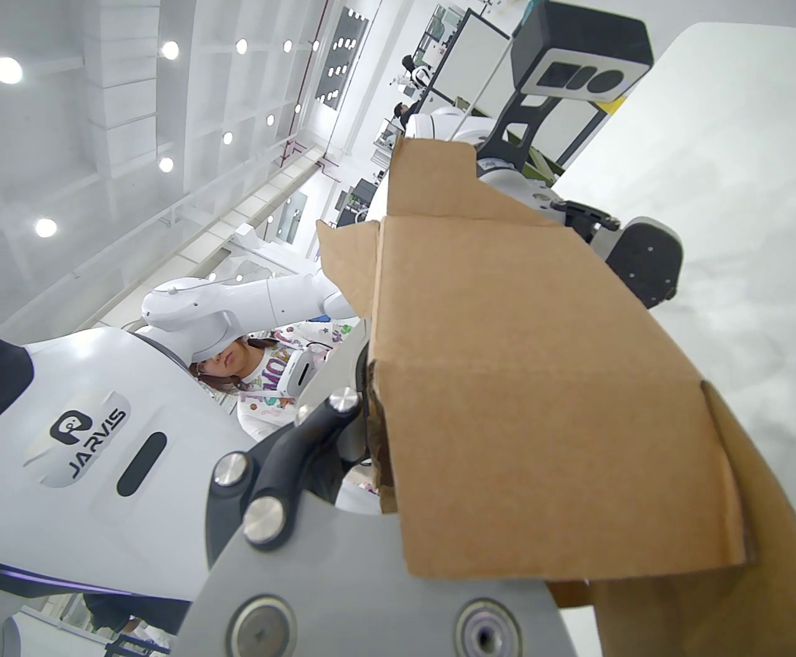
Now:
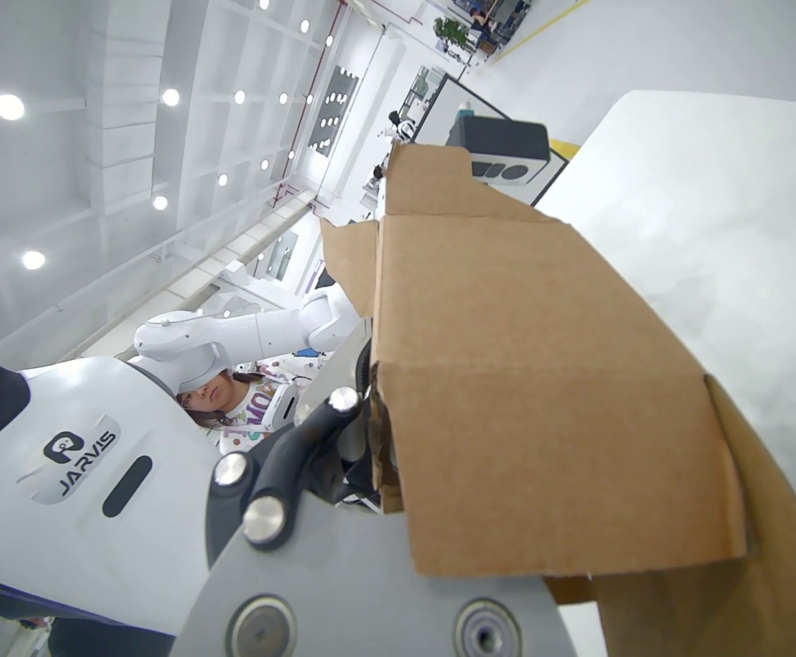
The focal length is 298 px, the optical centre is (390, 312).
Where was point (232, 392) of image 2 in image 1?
[247, 358]
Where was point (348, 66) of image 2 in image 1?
[357, 7]
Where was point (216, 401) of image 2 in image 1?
[231, 366]
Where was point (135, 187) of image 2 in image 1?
[140, 149]
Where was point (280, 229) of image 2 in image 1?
[288, 190]
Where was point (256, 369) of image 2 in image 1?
[270, 335]
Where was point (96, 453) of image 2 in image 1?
[105, 432]
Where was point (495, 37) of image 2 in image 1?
out of view
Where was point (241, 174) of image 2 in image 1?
[246, 131]
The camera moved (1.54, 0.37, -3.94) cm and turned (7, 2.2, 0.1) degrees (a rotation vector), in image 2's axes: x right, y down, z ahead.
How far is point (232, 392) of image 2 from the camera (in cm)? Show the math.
Match in image 1: (247, 358)
Lens distortion: small
With the camera's turn undone = (247, 358) rotated by (-7, -2.2, -0.1) degrees = (229, 398)
Disparity in y = 398 - 392 = 6 px, too small to triangulate
Depth by eye ~ 93.4 cm
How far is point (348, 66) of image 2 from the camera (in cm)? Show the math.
Match in image 1: (357, 7)
Lens distortion: too large to triangulate
Depth by eye ~ 573.5 cm
